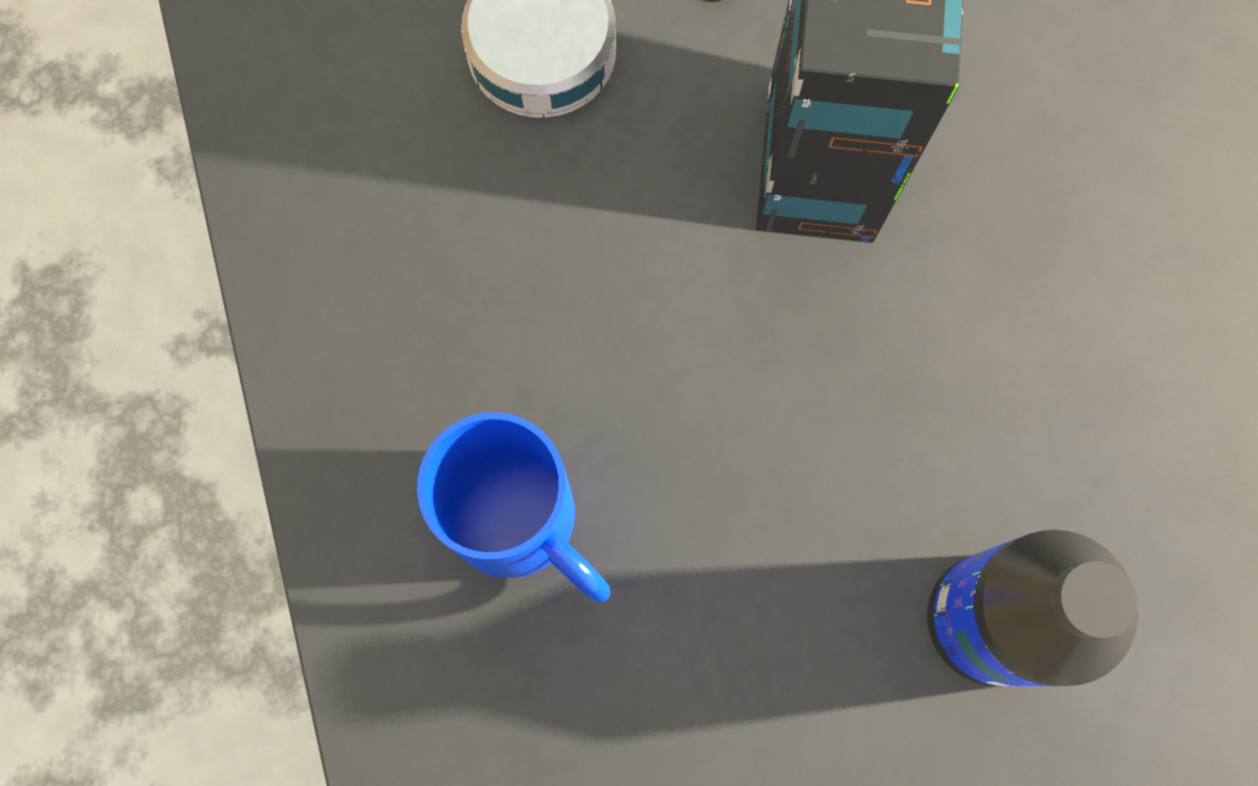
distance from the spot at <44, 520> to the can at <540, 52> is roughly 95.5 cm
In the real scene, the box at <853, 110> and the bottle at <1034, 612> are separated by 22.6 cm, point to point.
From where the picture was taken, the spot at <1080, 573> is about 47.8 cm away.
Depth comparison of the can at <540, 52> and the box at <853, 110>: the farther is the can.
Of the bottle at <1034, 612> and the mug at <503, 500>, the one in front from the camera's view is the bottle.
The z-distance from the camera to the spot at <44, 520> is 132.6 cm.
